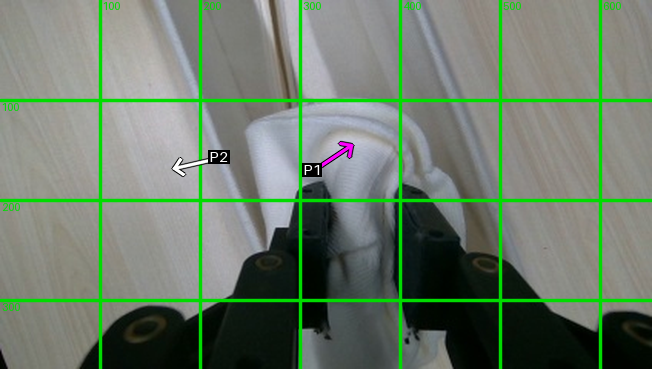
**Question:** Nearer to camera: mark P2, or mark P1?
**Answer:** mark P1

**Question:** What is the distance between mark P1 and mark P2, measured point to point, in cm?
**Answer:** 18.1

